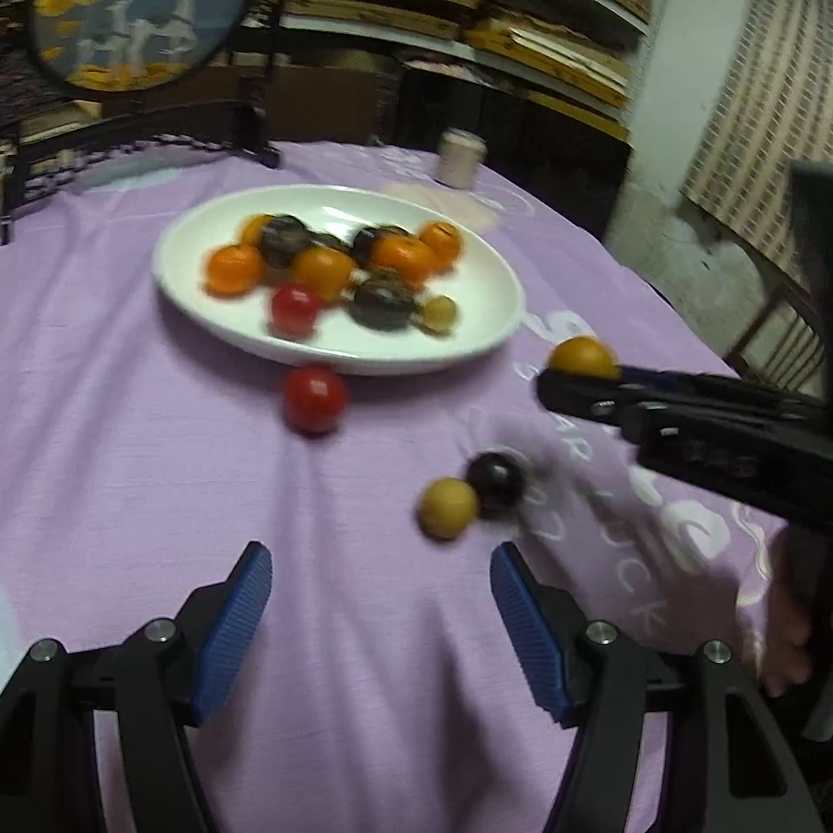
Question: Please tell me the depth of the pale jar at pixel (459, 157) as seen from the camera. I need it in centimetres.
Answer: Around 51.4 cm

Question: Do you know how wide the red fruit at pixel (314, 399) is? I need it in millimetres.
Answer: Around 30 mm

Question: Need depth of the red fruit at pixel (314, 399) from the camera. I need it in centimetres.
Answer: Around 18.6 cm

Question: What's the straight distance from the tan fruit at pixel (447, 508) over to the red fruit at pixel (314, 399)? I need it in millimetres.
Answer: Around 74 mm

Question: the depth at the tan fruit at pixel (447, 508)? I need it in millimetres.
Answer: Around 167 mm

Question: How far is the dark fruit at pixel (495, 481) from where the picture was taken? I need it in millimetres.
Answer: Around 181 mm

